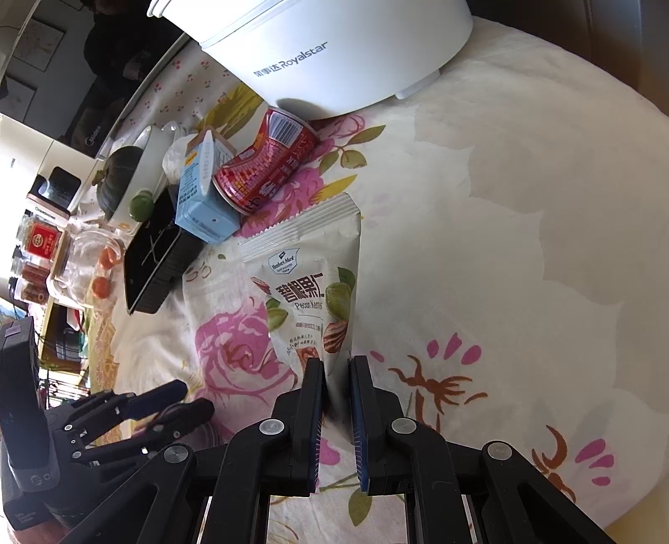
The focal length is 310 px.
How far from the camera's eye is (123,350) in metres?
0.352

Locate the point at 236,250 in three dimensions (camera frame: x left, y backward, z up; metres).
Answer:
(0.083, -0.251, 0.026)

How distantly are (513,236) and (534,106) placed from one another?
0.096 metres

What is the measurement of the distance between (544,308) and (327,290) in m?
0.098

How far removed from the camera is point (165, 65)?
0.319 m

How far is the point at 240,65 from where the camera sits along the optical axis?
0.182 metres

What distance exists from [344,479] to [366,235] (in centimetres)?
13.8

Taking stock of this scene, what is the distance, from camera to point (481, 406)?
0.119m

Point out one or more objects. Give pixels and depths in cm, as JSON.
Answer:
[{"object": "pecan bag", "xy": [309, 285], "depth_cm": 10.5}]

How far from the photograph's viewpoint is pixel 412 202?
17.3 centimetres

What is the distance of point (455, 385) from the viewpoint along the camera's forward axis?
0.129 metres

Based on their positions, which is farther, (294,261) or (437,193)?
(437,193)

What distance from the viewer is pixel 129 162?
1.038ft

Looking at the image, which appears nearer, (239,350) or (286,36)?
(286,36)

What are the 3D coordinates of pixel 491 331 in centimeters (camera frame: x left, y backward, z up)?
(-7.1, -12.8, -2.3)

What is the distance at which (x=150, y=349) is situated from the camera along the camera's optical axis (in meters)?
0.305

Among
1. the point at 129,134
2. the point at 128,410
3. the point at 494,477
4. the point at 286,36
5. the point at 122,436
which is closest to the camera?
the point at 494,477

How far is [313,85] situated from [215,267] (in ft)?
0.562
